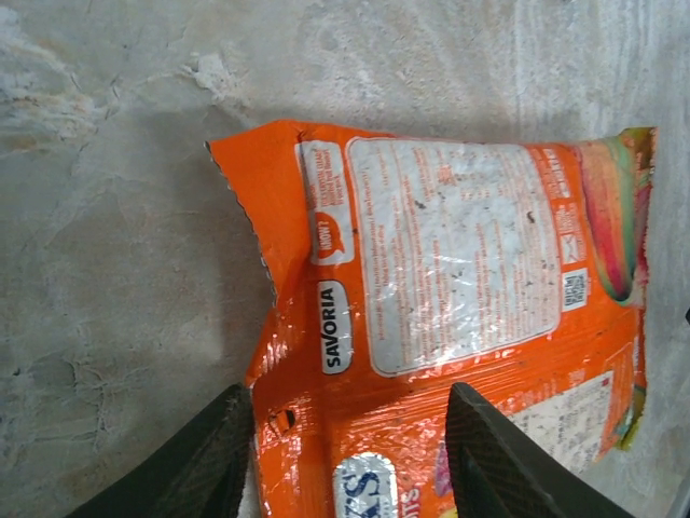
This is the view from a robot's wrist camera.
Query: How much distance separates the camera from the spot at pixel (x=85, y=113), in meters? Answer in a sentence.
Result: The spot at pixel (x=85, y=113) is at a depth of 0.081 m.
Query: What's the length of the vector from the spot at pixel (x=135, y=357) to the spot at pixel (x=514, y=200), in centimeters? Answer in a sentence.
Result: The segment joining the spot at pixel (x=135, y=357) and the spot at pixel (x=514, y=200) has a length of 10.1 cm.
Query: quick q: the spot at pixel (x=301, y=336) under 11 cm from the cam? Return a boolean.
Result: true
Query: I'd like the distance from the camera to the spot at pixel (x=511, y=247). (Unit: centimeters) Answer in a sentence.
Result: From the viewpoint of this photo, the spot at pixel (x=511, y=247) is 11.1 cm away.
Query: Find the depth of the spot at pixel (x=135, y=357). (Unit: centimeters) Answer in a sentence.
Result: The depth of the spot at pixel (x=135, y=357) is 8.9 cm.
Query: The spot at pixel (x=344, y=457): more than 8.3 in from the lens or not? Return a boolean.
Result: false
